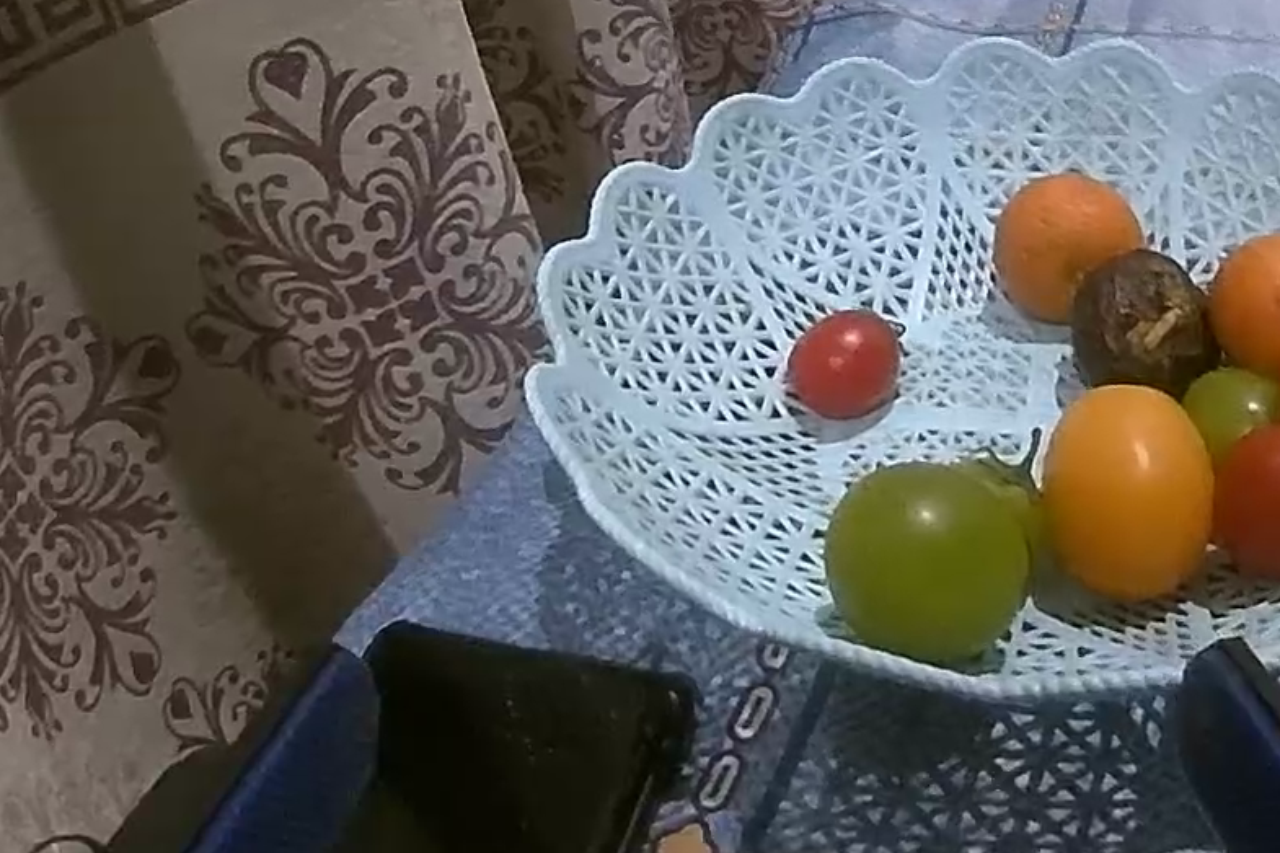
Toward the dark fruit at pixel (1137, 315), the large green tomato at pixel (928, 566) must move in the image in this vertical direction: up.
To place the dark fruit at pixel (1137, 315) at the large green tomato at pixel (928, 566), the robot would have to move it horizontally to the left in the image.
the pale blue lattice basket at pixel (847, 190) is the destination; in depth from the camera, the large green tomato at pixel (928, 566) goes farther
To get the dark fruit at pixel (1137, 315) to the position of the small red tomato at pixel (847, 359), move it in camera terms 2.5 in left, 0.4 in down and 0.8 in forward.
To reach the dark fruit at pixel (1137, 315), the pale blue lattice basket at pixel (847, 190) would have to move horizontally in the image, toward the right.
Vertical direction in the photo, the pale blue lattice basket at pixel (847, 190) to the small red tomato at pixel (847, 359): down.
